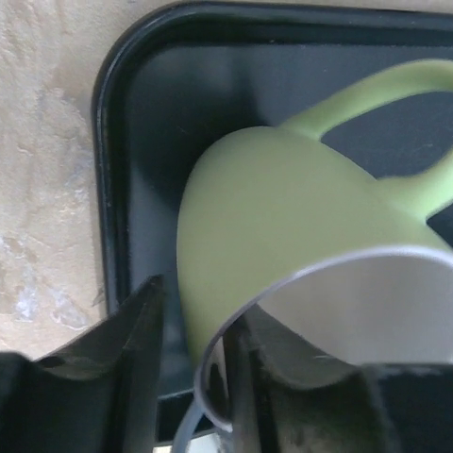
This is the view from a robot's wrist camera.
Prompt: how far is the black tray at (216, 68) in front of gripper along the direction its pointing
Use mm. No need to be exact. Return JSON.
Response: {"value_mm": 78}

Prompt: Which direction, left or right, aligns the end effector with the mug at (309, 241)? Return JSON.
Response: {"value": "right"}

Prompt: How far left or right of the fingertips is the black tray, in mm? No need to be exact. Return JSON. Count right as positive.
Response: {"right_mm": 11}

